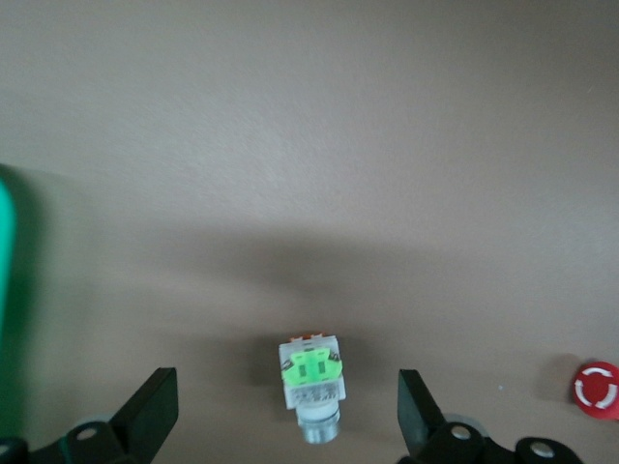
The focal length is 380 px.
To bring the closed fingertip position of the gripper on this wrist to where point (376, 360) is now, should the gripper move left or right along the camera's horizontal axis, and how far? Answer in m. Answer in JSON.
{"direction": "right", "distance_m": 0.054}

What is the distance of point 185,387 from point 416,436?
177 millimetres

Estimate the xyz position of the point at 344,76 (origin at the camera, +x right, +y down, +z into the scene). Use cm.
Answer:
(2.1, -10.2, 23.8)

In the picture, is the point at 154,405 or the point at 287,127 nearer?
the point at 154,405

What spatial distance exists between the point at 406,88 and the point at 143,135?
0.557ft

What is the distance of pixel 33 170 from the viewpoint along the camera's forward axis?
0.745ft

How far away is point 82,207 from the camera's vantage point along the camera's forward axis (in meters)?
0.232

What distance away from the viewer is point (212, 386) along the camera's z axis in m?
0.250

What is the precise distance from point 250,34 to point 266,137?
2.52 inches

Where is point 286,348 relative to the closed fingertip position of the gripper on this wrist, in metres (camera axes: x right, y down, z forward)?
(-0.006, 0.010, 0.076)

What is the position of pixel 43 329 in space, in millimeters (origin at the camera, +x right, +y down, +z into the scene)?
(-171, 59, 236)

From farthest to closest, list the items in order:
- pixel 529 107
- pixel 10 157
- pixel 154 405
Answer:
pixel 529 107 > pixel 10 157 > pixel 154 405

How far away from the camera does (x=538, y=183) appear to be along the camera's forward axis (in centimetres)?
25.5

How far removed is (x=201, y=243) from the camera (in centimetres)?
24.0

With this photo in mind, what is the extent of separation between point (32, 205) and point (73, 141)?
1.85 inches

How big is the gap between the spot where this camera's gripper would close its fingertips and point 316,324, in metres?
0.089

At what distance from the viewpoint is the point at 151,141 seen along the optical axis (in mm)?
232

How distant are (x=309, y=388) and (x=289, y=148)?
5.93 inches

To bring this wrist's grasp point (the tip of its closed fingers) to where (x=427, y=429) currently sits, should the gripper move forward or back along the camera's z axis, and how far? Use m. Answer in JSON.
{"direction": "back", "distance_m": 0.051}

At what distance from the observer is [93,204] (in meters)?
0.232

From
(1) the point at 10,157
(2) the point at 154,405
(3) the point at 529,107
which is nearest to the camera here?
(2) the point at 154,405

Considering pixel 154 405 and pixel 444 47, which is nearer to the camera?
pixel 154 405

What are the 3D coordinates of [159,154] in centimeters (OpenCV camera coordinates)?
(-9.6, -5.1, 23.3)

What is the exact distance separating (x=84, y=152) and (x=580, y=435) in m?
0.397

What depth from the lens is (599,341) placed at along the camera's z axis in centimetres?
27.1

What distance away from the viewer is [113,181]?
23.2 cm

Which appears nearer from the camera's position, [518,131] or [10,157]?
[10,157]
